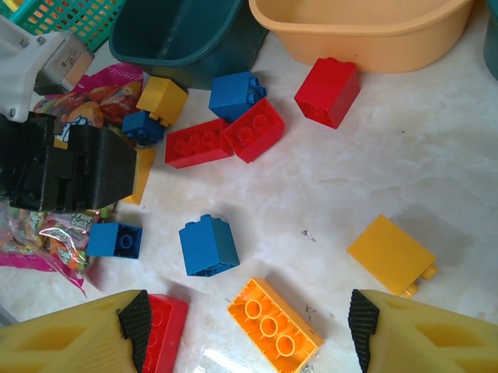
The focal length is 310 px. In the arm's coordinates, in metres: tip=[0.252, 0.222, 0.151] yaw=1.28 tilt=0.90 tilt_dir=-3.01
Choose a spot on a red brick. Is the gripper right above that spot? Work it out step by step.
Red brick: pixel (162, 335)
Spot straight below the gripper: (343, 301)
Error right in the picture ≈ -0.138 m
Error up in the picture ≈ -0.026 m
Picture right, in the arm's axes = (cos(yaw), sin(yaw)) = (cos(1.28), sin(1.28)) = (0.287, 0.958)
Picture up, in the arm's axes = (-sin(yaw), cos(yaw)) = (-0.958, 0.287)
Move = error right · picture right + error up · picture up = -0.138 · (0.287, 0.958) + (-0.026) · (-0.958, 0.287) = (-0.015, -0.140) m
Goal = tip + move = (0.252, 0.222) + (-0.015, -0.140) = (0.237, 0.082) m
Distance to move = √((-0.015)² + (-0.140)²) = 0.141 m
Lined up (within 0.02 m)? 0.141 ≥ 0.02, so no
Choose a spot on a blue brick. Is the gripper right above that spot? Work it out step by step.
Blue brick: pixel (208, 245)
Spot straight below the gripper: (343, 301)
Error right in the picture ≈ -0.090 m
Error up in the picture ≈ 0.041 m
Picture right, in the arm's axes = (cos(yaw), sin(yaw)) = (cos(1.28), sin(1.28)) = (0.287, 0.958)
Picture up, in the arm's axes = (-sin(yaw), cos(yaw)) = (-0.958, 0.287)
Move = error right · picture right + error up · picture up = -0.090 · (0.287, 0.958) + 0.041 · (-0.958, 0.287) = (-0.065, -0.074) m
Goal = tip + move = (0.252, 0.222) + (-0.065, -0.074) = (0.187, 0.148) m
Distance to move = √((-0.065)² + (-0.074)²) = 0.098 m
Lined up (within 0.02 m)? 0.098 ≥ 0.02, so no
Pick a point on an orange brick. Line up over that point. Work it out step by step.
Orange brick: pixel (274, 327)
Spot straight below the gripper: (343, 301)
Error right in the picture ≈ -0.045 m
Error up in the picture ≈ -0.017 m
Picture right, in the arm's axes = (cos(yaw), sin(yaw)) = (cos(1.28), sin(1.28)) = (0.287, 0.958)
Picture up, in the arm's axes = (-sin(yaw), cos(yaw)) = (-0.958, 0.287)
Move = error right · picture right + error up · picture up = -0.045 · (0.287, 0.958) + (-0.017) · (-0.958, 0.287) = (0.003, -0.048) m
Goal = tip + move = (0.252, 0.222) + (0.003, -0.048) = (0.255, 0.174) m
Distance to move = √(0.003² + (-0.048)²) = 0.048 m
Lined up to begin with (within 0.02 m)? 0.048 ≥ 0.02, so no
